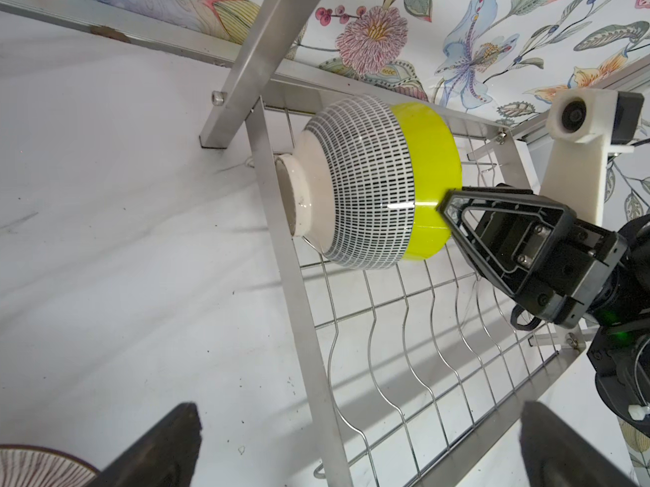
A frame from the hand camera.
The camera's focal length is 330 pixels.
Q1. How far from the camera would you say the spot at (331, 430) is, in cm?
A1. In this image, the depth of the spot at (331, 430) is roughly 19.6 centimeters.

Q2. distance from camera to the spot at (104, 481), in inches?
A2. Along the camera's viewing axis, the spot at (104, 481) is 2.9 inches out.

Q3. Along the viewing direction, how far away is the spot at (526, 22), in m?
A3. The depth of the spot at (526, 22) is 0.396 meters.

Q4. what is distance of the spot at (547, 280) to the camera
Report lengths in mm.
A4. The distance between the lens and the spot at (547, 280) is 200 millimeters.

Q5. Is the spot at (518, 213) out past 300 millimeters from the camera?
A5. no

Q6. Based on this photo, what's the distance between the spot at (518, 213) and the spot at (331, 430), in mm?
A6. The spot at (331, 430) lies at a distance from the spot at (518, 213) of about 168 millimeters.

